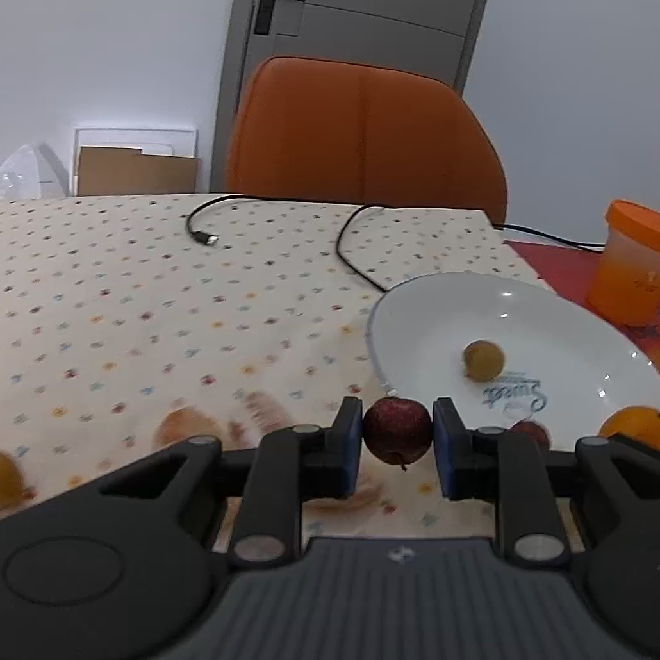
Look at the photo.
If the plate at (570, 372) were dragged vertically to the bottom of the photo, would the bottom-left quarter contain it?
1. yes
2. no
2
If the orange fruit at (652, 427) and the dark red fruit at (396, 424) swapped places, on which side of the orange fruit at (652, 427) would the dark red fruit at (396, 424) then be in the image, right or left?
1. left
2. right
2
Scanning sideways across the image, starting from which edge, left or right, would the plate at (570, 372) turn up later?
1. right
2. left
2
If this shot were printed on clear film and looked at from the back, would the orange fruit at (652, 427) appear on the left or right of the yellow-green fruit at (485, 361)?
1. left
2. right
1
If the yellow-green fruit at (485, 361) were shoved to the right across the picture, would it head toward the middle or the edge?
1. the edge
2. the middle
1
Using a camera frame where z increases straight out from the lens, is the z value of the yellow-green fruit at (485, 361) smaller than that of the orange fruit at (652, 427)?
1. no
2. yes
1
